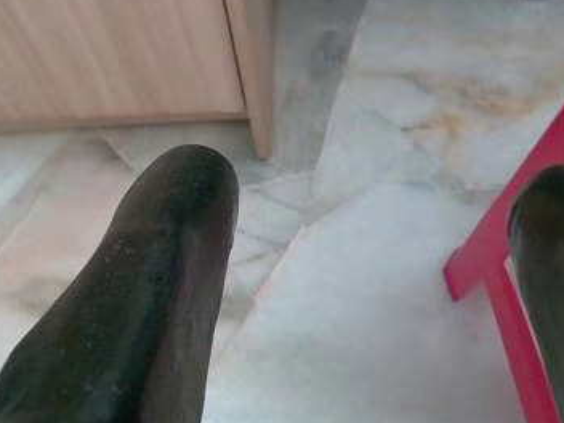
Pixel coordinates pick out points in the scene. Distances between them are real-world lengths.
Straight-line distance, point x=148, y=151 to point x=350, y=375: 36.5 centimetres.
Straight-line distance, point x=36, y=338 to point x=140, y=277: 1.1 centimetres.
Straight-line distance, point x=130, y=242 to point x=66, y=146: 79.3 centimetres.
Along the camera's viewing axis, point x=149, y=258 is 7.1 centimetres out.
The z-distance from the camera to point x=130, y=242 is 7.4 centimetres.
